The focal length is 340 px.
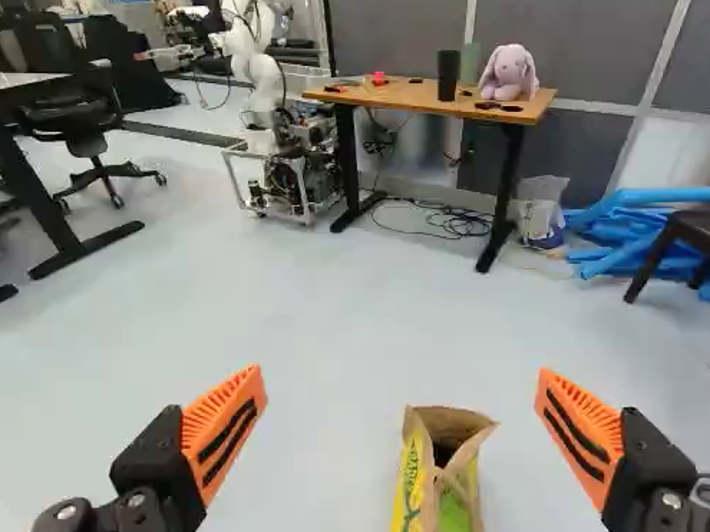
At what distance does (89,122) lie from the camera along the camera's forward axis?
2219 millimetres

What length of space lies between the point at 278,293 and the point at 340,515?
0.955m

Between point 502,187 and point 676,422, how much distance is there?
1095 mm

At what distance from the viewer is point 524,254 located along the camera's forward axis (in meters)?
1.639

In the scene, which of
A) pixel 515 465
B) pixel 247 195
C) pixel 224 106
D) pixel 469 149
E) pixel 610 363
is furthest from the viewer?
pixel 224 106

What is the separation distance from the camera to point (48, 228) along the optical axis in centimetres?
180.6

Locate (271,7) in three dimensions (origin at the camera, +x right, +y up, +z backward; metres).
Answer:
(-0.305, 0.977, -1.463)

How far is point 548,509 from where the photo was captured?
768 millimetres

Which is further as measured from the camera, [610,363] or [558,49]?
[558,49]

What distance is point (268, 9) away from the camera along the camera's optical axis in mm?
1457

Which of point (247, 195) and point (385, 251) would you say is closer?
point (385, 251)

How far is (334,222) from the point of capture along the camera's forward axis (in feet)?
6.547

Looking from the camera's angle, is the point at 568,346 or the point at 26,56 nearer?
the point at 568,346

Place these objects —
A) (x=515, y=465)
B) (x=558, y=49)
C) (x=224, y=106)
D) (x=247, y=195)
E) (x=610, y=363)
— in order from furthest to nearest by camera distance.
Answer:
(x=224, y=106)
(x=247, y=195)
(x=558, y=49)
(x=610, y=363)
(x=515, y=465)

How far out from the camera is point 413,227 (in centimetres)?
193.3

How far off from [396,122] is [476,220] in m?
0.680

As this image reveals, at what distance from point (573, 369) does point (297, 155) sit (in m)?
1.506

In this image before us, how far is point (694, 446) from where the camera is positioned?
2.700ft

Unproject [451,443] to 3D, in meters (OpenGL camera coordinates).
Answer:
(0.229, -0.424, -0.759)

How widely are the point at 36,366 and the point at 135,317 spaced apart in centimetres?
35.1

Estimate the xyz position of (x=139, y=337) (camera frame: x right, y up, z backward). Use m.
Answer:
(-0.840, -0.289, -1.445)

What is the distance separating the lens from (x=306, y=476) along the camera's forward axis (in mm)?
918

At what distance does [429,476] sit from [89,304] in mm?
1696
